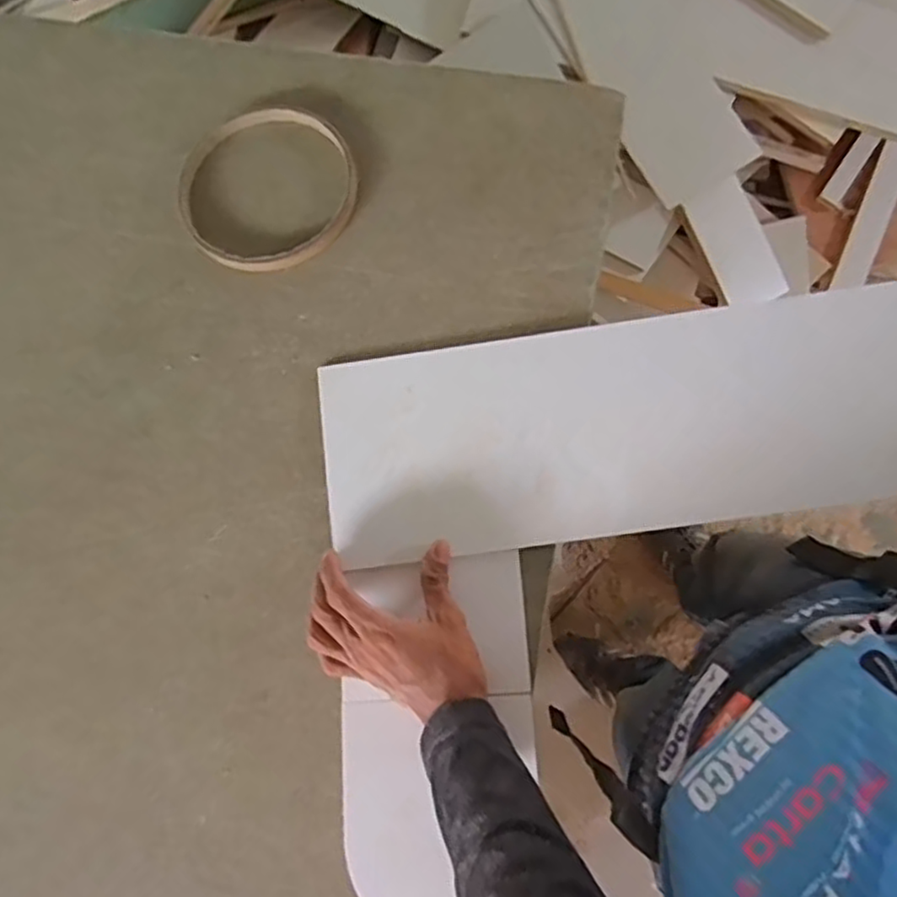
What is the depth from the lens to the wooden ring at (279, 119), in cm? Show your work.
Opposite edges: (177, 189), (359, 189)
True size across the line of sight ≈ 16.9 cm
Size in the image = 359 - 177 = 182 px
Focal length ≈ 670 px
Distance = focal length · true size / size in the image = 670 · 16.9 / 182 = 62.2 cm
